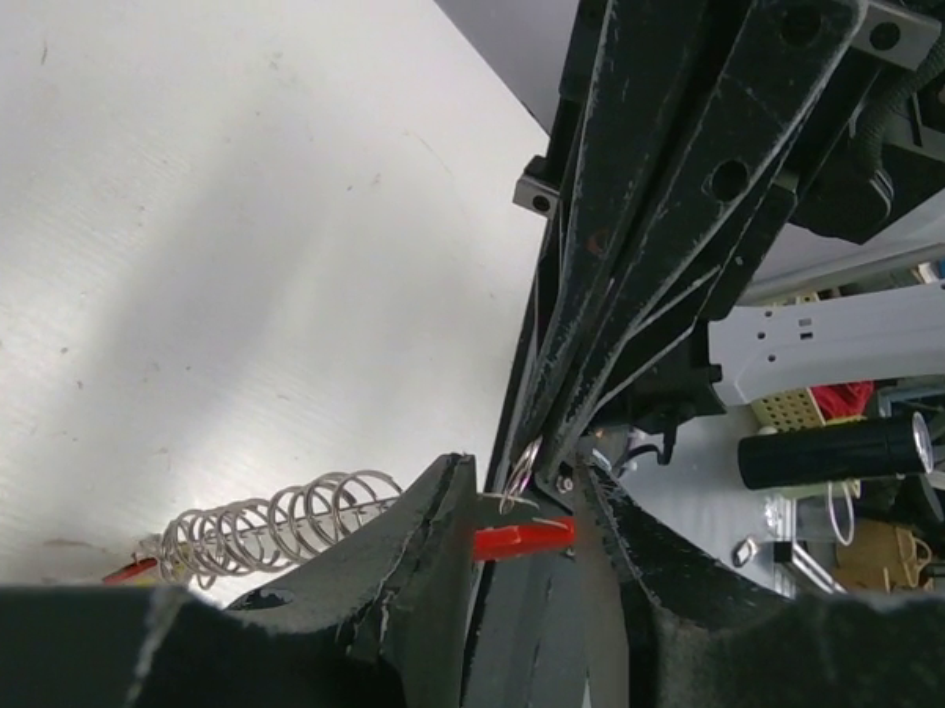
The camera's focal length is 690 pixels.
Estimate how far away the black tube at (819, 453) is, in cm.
75.4
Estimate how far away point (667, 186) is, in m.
0.158
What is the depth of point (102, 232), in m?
0.328
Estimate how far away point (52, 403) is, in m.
0.297
